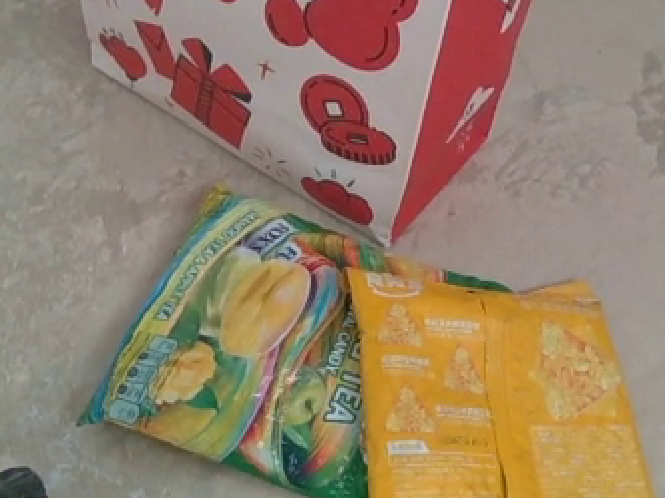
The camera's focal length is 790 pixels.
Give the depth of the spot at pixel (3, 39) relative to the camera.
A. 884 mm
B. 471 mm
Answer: B
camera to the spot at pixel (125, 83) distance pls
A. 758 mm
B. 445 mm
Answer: B
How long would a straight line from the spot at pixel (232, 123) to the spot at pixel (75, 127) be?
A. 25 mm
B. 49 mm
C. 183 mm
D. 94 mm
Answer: D
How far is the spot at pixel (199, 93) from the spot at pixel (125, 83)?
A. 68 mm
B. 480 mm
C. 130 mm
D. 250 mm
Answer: A
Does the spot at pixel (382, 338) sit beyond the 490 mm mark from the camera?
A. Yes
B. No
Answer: B
